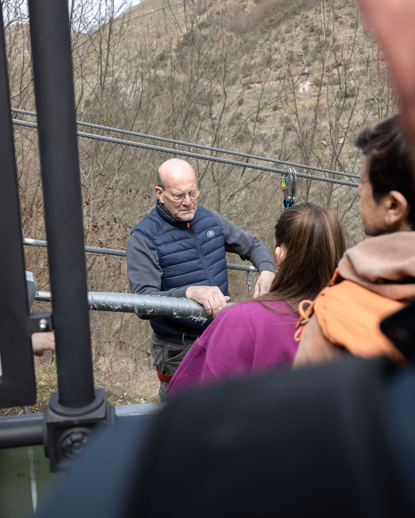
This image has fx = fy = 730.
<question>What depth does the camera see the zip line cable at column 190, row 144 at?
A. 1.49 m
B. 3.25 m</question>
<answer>B</answer>
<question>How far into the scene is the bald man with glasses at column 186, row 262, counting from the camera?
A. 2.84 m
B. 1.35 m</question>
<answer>A</answer>
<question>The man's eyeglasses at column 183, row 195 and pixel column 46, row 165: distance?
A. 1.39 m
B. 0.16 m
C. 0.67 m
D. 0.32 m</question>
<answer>A</answer>
